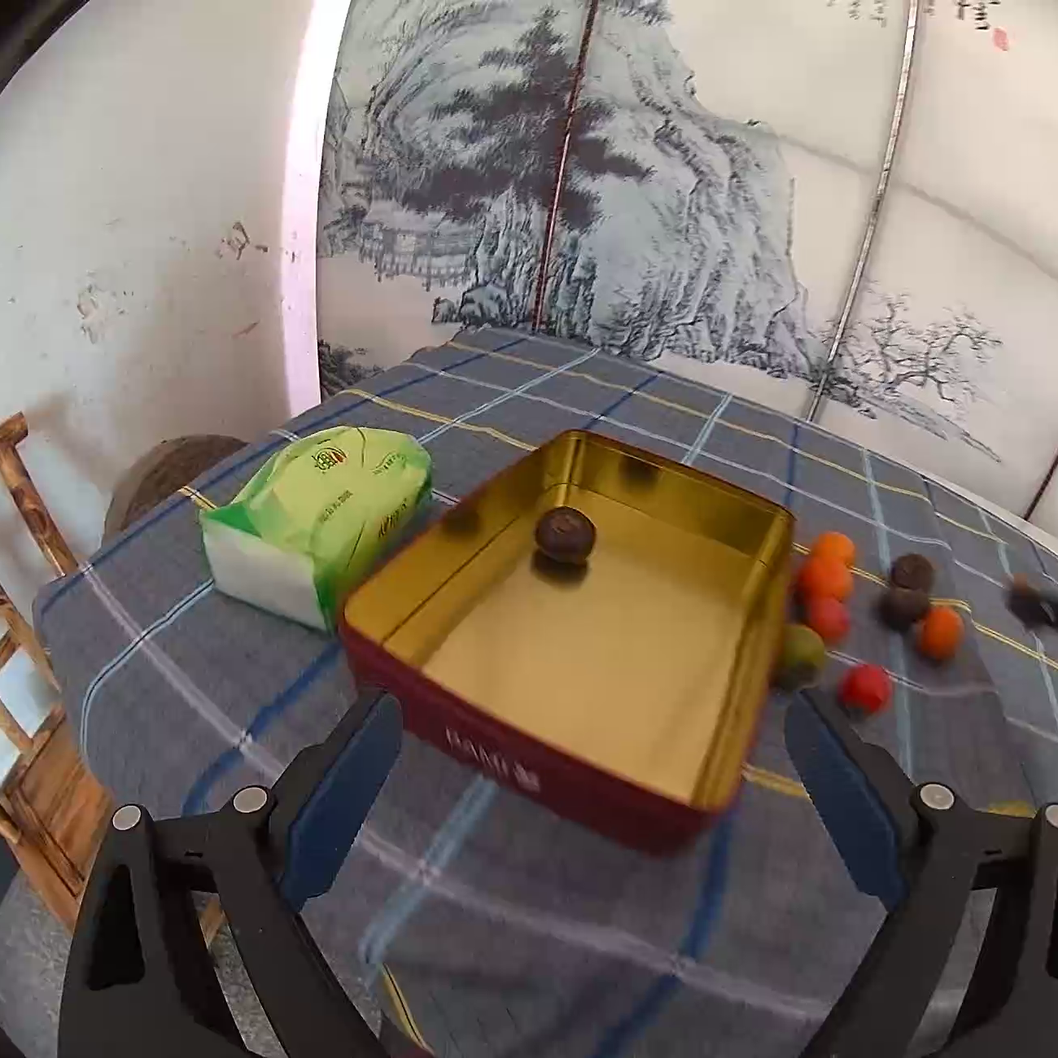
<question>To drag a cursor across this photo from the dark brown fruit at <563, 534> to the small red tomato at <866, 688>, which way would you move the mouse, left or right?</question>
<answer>right</answer>
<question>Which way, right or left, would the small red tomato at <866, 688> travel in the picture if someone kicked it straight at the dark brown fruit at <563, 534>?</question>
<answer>left</answer>
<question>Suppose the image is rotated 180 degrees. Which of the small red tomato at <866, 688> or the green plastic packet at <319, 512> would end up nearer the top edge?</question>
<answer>the small red tomato</answer>
